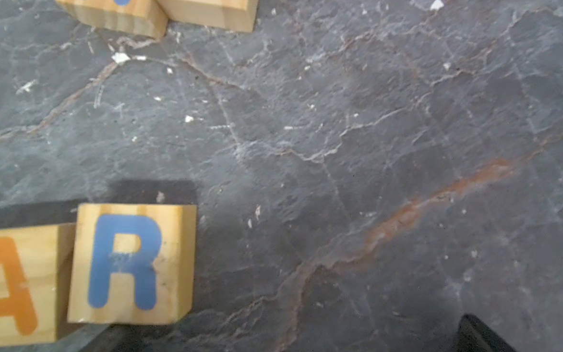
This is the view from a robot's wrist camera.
Operator: Distance of the spot at pixel x=490, y=33 from the lens?
a: 10 cm
b: 5 cm
Robot: a
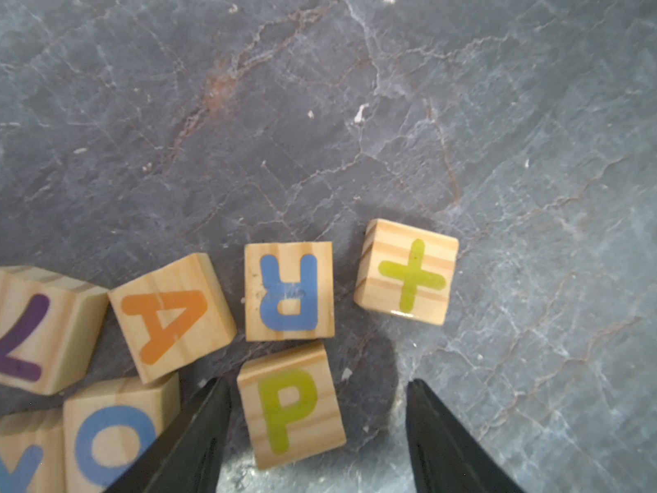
Operator: Distance of the spot at pixel x=522, y=331 from the lens?
a: 7 cm
b: 12 cm
c: 21 cm
Robot: b
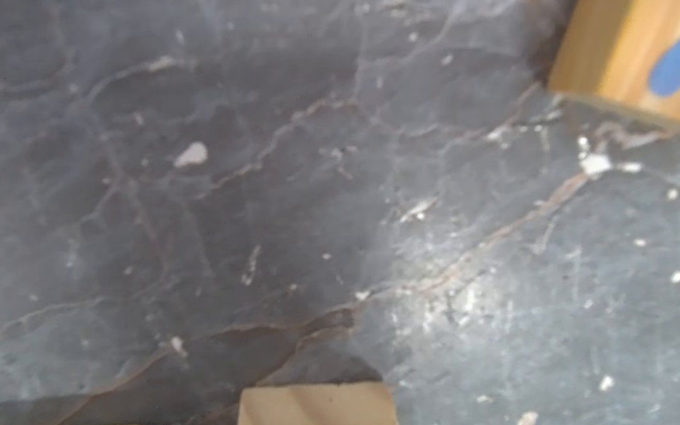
Operator: Distance of the spot at pixel x=341, y=168 from the lens?
a: 8 cm
b: 12 cm
c: 5 cm
d: 3 cm
Robot: a
